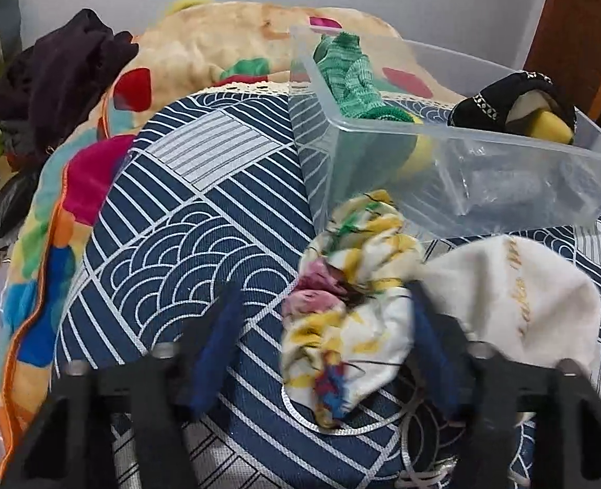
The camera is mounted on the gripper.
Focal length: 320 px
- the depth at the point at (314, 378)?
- From the viewpoint of this photo, the point at (314, 378) is 0.102 metres away.
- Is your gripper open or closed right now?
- It's open.
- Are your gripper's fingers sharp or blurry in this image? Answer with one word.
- Blurry
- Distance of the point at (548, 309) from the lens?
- From the viewpoint of this photo, the point at (548, 309) is 0.086 metres away.
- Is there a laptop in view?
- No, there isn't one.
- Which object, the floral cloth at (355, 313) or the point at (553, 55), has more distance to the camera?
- Between the floral cloth at (355, 313) and the point at (553, 55), the more distant from the lens is the point at (553, 55).
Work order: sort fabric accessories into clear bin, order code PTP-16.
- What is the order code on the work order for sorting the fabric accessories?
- PTP-16
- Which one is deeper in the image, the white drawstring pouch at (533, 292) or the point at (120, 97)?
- Given the point at (120, 97) and the white drawstring pouch at (533, 292), the farther one from the lens is the point at (120, 97).
